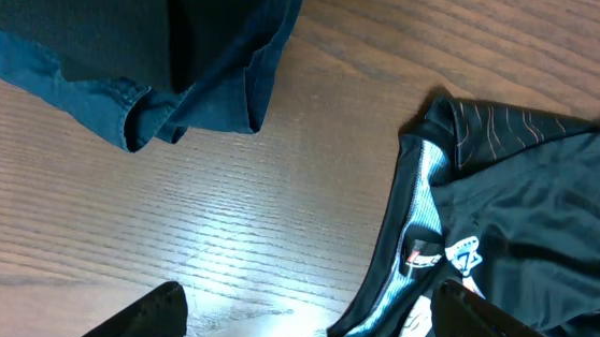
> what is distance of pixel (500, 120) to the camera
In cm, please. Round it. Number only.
25
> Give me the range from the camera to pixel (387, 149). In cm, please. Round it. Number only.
25
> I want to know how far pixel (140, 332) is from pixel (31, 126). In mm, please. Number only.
223
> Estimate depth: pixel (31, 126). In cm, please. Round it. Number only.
23
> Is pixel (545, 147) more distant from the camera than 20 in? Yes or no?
no
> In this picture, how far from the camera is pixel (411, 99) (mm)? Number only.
251
